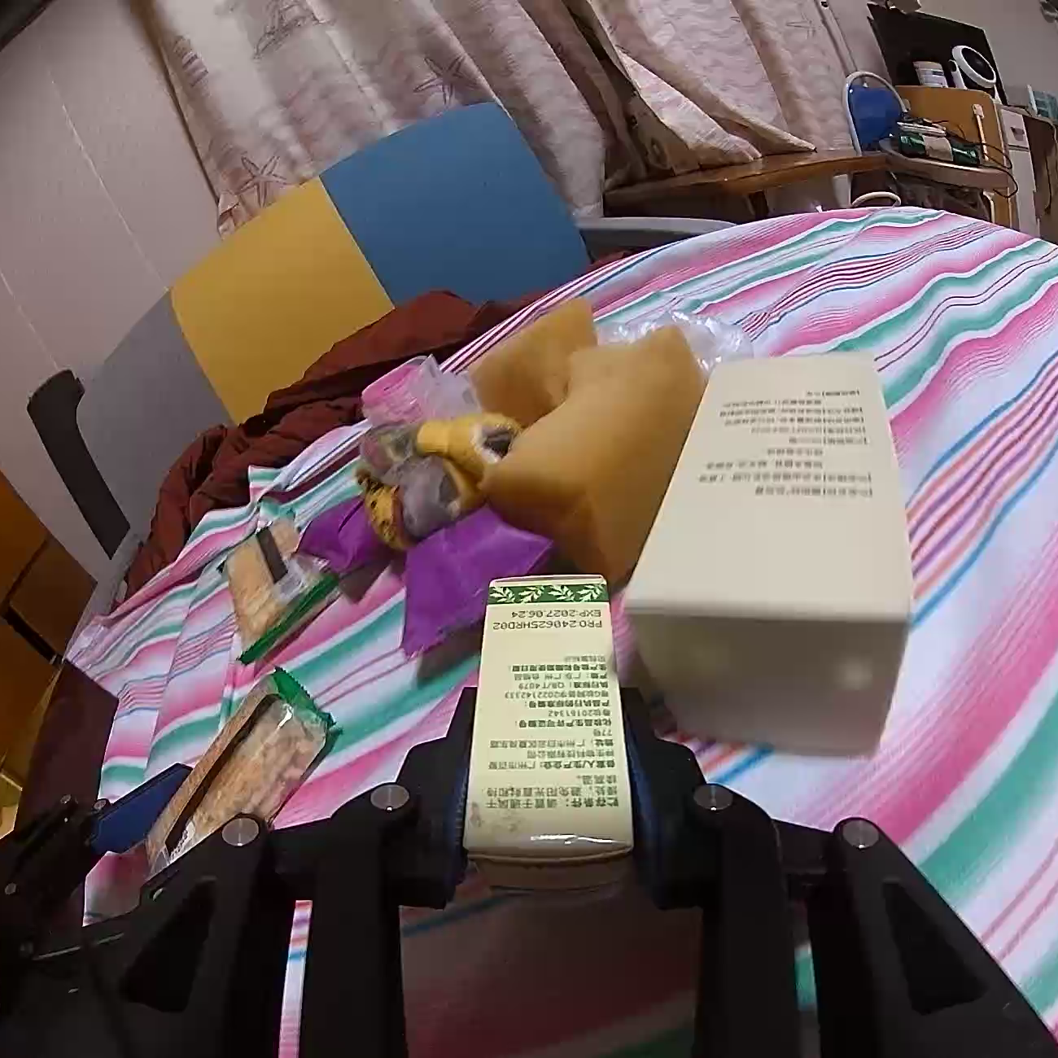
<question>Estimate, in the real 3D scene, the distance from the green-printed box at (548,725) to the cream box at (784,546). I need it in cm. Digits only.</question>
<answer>5.6</answer>
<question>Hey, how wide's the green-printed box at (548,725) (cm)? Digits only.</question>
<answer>3.0</answer>
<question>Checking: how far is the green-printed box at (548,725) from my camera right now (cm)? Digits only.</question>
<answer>9.6</answer>
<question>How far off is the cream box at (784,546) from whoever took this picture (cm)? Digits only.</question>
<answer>8.1</answer>
